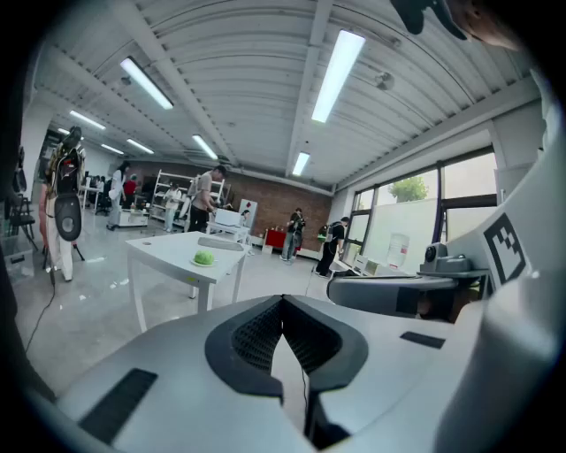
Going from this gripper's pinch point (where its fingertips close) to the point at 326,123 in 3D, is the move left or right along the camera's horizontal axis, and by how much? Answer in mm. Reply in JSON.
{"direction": "right", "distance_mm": 752}

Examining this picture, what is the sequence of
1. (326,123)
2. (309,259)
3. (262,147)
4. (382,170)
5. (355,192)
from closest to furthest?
(326,123), (382,170), (262,147), (355,192), (309,259)

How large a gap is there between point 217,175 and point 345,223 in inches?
116.85

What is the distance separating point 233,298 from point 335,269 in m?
2.619

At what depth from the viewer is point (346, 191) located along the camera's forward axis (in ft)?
12.546

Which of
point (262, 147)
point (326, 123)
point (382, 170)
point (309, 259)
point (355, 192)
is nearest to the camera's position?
point (326, 123)

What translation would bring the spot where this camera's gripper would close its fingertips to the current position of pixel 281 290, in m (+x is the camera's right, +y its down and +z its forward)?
(-0.014, 0.957, 1.918)

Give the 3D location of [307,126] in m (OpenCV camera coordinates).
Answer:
(0.459, -1.857, 2.067)

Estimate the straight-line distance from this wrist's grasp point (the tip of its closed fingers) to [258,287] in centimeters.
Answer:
206.7

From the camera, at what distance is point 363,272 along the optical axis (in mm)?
1999

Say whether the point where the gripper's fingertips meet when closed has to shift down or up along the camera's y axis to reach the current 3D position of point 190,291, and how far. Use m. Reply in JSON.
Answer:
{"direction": "down", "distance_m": 0.654}

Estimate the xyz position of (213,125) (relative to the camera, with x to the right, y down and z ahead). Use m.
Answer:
(-1.562, -2.348, 2.408)

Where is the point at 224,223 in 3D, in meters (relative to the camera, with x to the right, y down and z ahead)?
(-0.986, -0.076, 2.171)

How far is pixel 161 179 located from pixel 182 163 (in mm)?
1089

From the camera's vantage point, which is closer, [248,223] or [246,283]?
[246,283]

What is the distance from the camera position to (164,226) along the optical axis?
11.319 feet

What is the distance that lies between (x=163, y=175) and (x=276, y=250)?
5.470 meters

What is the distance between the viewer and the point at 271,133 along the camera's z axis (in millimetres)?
2517

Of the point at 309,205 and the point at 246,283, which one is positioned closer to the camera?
the point at 246,283

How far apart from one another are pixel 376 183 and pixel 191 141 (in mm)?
5339

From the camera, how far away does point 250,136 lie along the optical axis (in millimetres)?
2782

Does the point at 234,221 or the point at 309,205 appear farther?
the point at 309,205

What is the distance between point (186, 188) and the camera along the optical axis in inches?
172.10

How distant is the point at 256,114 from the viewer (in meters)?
1.994

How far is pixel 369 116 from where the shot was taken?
1.415 m

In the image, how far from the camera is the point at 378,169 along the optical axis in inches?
92.38

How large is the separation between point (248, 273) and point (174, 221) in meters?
3.626
